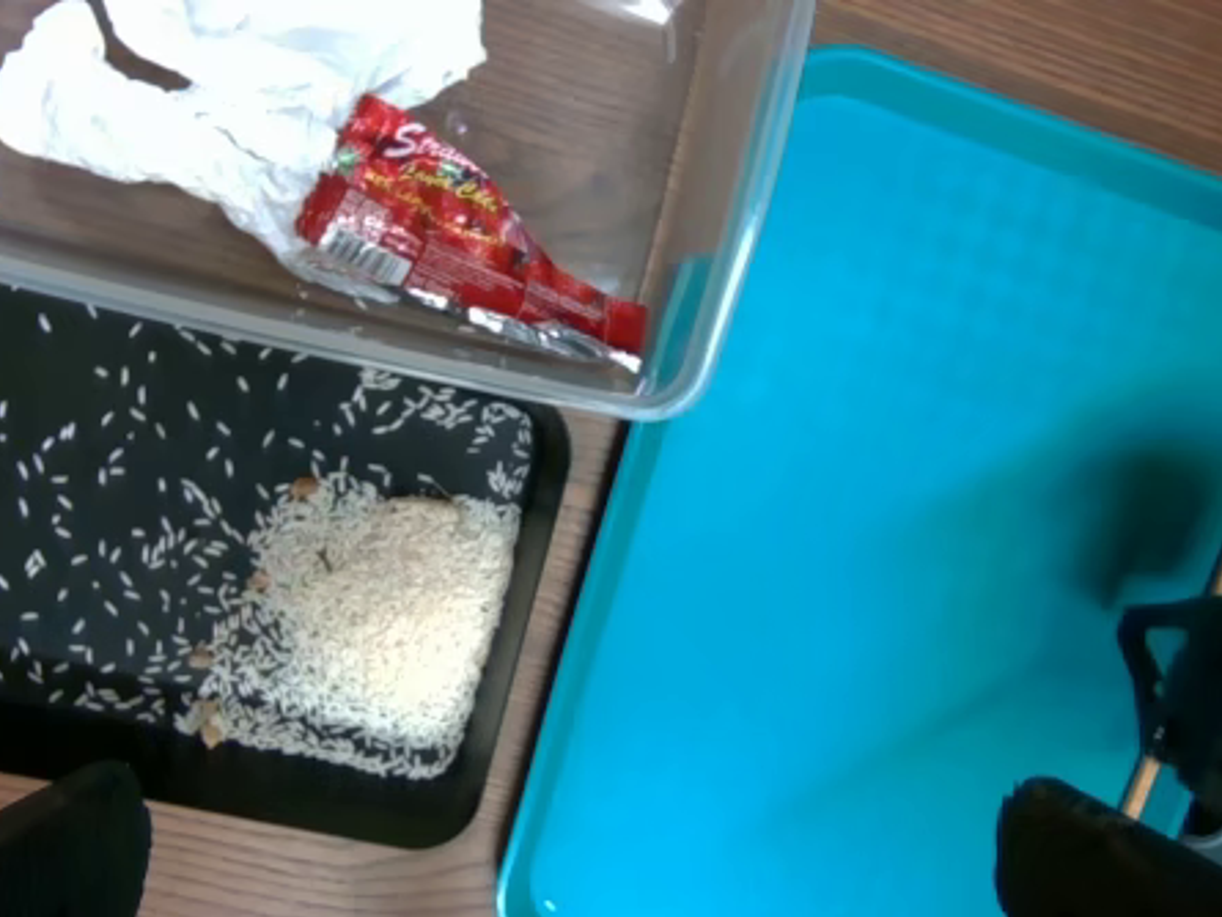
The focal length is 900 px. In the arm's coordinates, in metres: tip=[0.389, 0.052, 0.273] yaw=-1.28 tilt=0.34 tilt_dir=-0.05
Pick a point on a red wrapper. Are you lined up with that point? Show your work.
Red wrapper: pixel (413, 223)
Where the gripper would land: (494, 486)
Offset right in the picture ≈ -0.030 m
Offset up in the picture ≈ 0.099 m
Picture right, in the arm's axes = (cos(yaw), sin(yaw)) = (cos(-1.28), sin(-1.28)) = (0.287, -0.958)
Picture up, in the arm's axes = (-sin(yaw), cos(yaw)) = (0.958, 0.287)
Move = offset right * picture right + offset up * picture up = -0.030 * (0.287, -0.958) + 0.099 * (0.958, 0.287) = (0.086, 0.057) m
Target = tip + move = (0.389, 0.052) + (0.086, 0.057) = (0.475, 0.109) m
Length of the move = sqrt(0.086^2 + 0.057^2) = 0.103 m
Lined up (within 0.02 m)? 0.103 >= 0.02, so no
